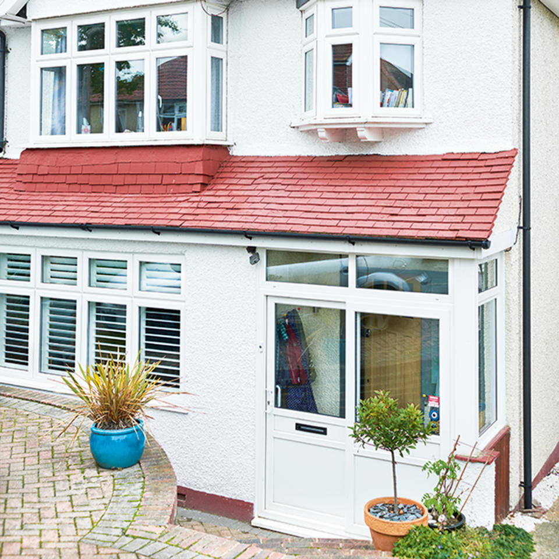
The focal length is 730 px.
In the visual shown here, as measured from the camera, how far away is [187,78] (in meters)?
9.45

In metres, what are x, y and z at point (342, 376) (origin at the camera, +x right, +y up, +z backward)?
(0.71, -1.10, -8.28)

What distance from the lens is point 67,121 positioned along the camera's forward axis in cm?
1029

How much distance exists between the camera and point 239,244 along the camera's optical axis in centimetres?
856

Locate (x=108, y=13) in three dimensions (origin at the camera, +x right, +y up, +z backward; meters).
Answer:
(-2.32, 3.61, -9.88)

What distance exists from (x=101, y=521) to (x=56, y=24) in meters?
7.15

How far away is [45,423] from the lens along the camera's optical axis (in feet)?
28.5

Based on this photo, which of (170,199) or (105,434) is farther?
(170,199)

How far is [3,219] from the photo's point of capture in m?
10.0

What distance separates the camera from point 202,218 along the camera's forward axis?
8789 mm

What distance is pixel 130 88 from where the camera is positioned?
988cm

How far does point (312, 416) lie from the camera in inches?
332

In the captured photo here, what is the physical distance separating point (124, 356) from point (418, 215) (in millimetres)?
4577

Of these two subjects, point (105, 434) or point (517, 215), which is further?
point (517, 215)

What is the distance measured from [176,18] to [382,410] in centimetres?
591

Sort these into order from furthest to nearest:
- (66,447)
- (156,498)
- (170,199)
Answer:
(170,199), (66,447), (156,498)

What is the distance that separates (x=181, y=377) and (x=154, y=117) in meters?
3.45

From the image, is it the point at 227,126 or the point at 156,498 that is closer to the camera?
the point at 156,498

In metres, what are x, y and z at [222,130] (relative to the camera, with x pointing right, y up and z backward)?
(-0.76, 2.00, -9.80)

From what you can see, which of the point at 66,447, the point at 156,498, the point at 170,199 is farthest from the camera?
the point at 170,199

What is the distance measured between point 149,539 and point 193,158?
5.08 meters

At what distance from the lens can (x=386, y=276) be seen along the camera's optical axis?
781 centimetres

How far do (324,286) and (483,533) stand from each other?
304 cm
